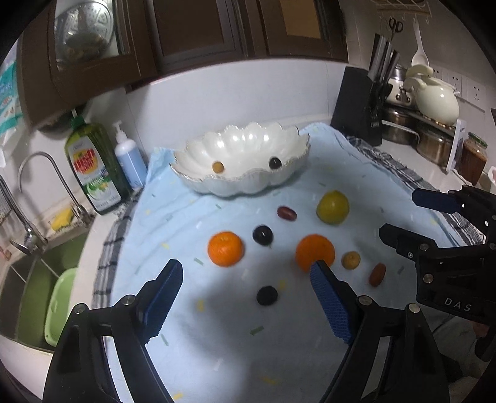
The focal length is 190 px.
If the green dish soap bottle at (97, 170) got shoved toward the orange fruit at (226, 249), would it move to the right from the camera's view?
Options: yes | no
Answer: yes
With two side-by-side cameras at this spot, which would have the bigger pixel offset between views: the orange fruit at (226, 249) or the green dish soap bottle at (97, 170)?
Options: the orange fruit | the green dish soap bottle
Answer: the orange fruit
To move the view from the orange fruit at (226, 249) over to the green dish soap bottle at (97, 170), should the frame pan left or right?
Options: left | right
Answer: left
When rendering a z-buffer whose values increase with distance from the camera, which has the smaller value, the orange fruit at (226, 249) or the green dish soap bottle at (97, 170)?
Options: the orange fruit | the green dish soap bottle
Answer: the orange fruit
